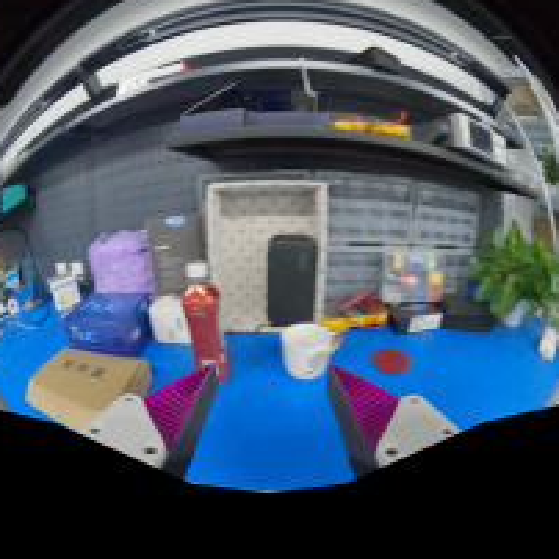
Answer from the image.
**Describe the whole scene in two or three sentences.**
A two-fingered gripper with magenta ridged pads reaches over a bright blue work surface holding everyday items and boxes. Behind them are a dark pegboard wall, clear storage drawers and a shelf with equipment on it. A leafy green plant stands on the right.

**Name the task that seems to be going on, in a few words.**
Possibly handling the mug or bottle.

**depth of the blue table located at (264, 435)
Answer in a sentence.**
The distance from the camera to the blue table located at (264, 435) is 30.2 cm.

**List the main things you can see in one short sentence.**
I can see a red bottle, a white mug, a red round coaster, several boxes, a purple bag, a leafy green plant and clear storage drawers.

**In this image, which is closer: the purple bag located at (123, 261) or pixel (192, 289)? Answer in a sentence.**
Of the purple bag located at (123, 261) and pixel (192, 289), the camera is closer to pixel (192, 289).

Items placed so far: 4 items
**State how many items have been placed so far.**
So far, 4 items have been placed.

